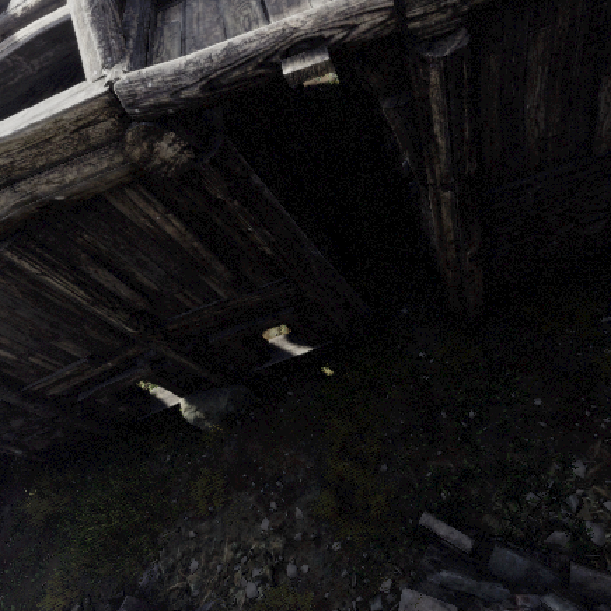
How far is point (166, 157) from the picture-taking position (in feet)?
14.0

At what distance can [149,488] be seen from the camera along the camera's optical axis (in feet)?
23.4

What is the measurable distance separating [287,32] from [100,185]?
2311 millimetres

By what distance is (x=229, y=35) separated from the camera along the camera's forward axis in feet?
13.7

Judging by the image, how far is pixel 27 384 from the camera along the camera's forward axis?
704 centimetres

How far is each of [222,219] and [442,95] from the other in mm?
2641

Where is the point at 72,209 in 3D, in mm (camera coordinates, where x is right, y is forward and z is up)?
(-2404, 4813, 1003)

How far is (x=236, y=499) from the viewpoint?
6.84 meters

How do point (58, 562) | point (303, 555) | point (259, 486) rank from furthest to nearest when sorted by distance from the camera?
1. point (58, 562)
2. point (259, 486)
3. point (303, 555)

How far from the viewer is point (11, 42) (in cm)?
578

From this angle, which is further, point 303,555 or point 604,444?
point 303,555

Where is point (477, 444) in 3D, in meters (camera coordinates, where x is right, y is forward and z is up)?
(2.36, 6.01, -1.90)

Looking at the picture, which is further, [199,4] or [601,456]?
[601,456]

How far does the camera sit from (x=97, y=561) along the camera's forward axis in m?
6.94

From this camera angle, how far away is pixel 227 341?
677 centimetres

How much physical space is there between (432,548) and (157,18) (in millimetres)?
6952

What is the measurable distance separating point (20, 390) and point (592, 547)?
7.88m

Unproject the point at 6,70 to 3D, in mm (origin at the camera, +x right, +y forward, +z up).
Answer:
(-3689, 5761, 2921)

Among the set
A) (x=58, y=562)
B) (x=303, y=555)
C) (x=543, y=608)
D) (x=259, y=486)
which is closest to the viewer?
(x=543, y=608)

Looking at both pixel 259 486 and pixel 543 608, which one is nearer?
pixel 543 608

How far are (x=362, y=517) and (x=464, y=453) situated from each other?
1625 mm

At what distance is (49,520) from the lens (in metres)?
8.36

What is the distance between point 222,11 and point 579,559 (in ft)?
22.9
